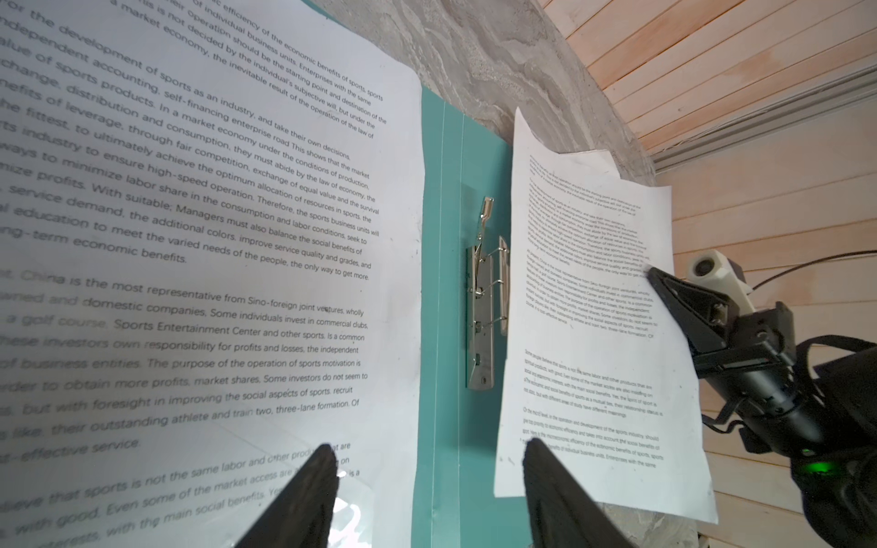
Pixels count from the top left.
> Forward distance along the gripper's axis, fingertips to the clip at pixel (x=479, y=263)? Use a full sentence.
The axial distance from the jaws to the clip at pixel (x=479, y=263) is 15.1 centimetres.
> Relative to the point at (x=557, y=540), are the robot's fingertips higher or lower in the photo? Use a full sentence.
In the photo, the robot's fingertips appear higher than the point at (x=557, y=540).
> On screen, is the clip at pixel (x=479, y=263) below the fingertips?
No.
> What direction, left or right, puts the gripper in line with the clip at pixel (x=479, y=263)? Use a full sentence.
To line up with the clip at pixel (x=479, y=263), the gripper must shift right.
